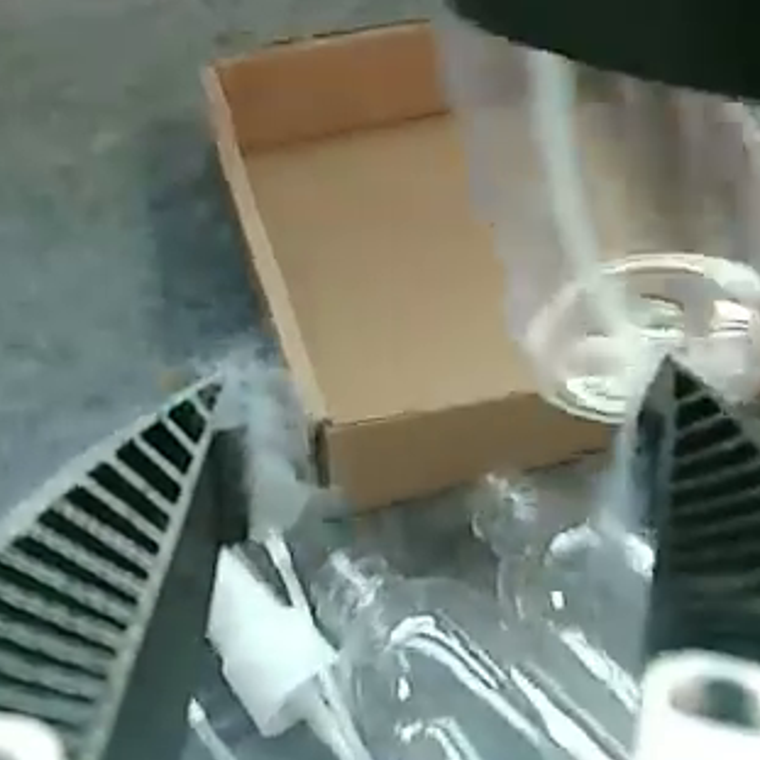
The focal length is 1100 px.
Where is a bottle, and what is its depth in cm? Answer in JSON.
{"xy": [455, 707], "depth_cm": 24.6}
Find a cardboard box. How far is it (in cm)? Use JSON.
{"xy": [343, 157], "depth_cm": 37.6}
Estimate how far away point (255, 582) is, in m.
0.252
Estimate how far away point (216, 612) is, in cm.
25.3
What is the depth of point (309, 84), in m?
0.370
